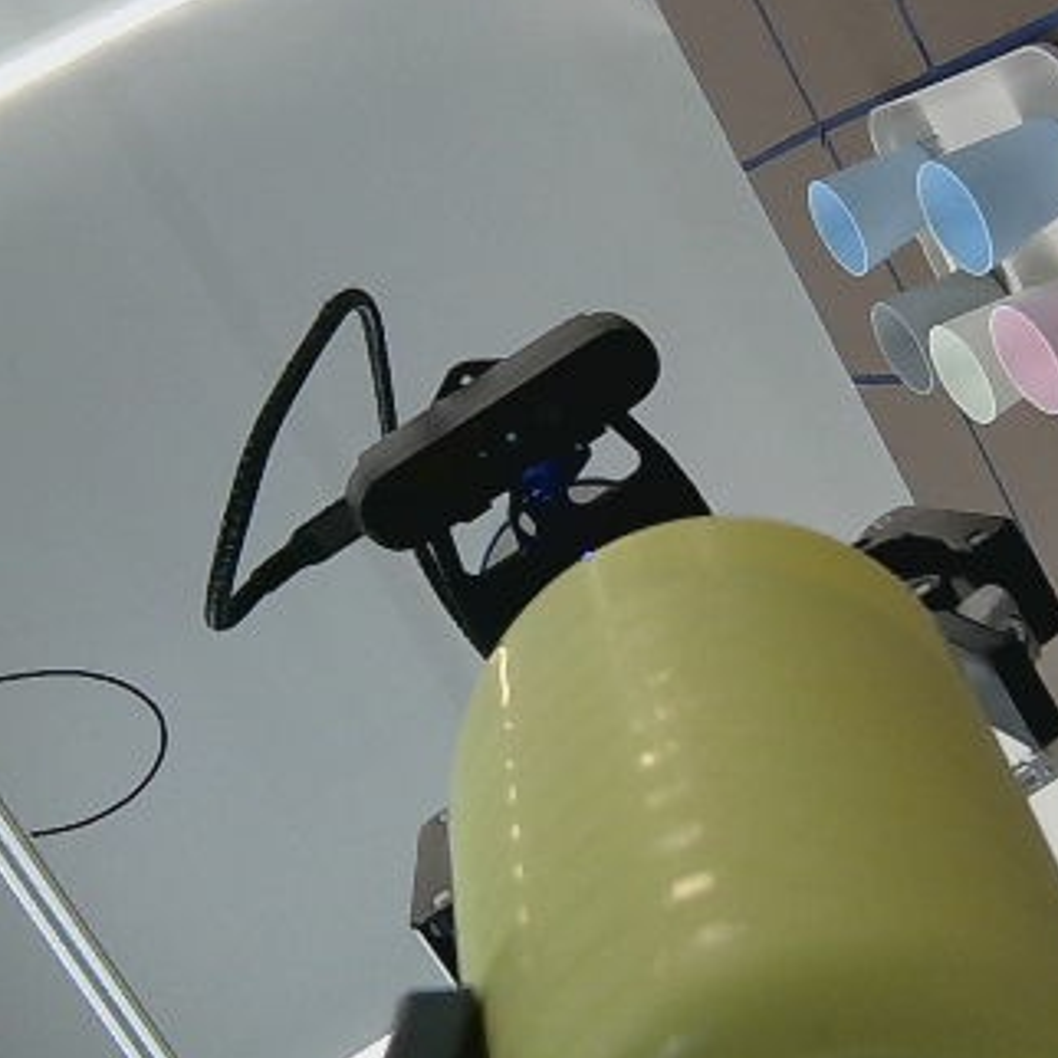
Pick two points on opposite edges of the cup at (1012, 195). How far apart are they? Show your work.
Real size ≈ 6.5 cm
Endpoints: (976, 141), (1036, 231)
Size in the image = √((1036 - 976)² + (231 - 141)²) = 108 px
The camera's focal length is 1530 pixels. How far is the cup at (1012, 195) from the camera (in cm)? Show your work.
Depth = focal length · real size / size in the image = 1530 · 6.5 / 108 = 92.1 cm
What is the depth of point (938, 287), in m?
1.112
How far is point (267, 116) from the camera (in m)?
1.855
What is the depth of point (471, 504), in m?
0.402
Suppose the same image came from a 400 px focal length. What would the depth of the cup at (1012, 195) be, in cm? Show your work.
Depth = focal length · real size / size in the image = 400 · 6.5 / 108 = 24.1 cm
